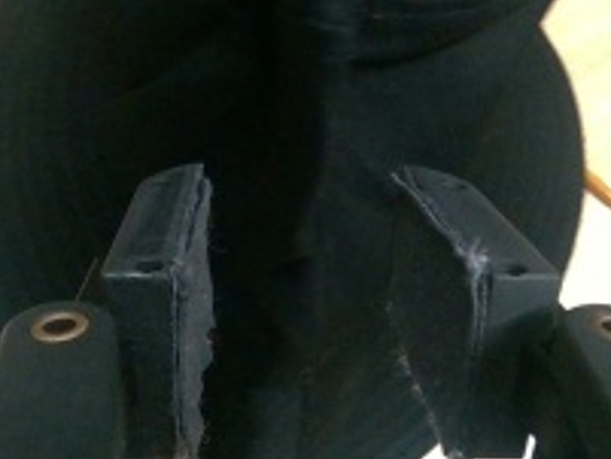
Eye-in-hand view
The front-to-back separation from the surface at x=244, y=56 back to the surface at x=497, y=180 is 10.3 cm.
The camera sees the surface at x=232, y=436 at a depth of 18.6 cm.
The hat at x=311, y=34 is at a depth of 10.9 cm.
Of the surface at x=533, y=129 and the surface at x=497, y=363, the shallower in depth is the surface at x=497, y=363.
The surface at x=16, y=177 lies at roughly 22.1 cm from the camera.
The surface at x=59, y=135 is at a depth of 22.6 cm.
The actual distance between the surface at x=59, y=135 and the hat at x=311, y=34 is close to 14.7 cm.
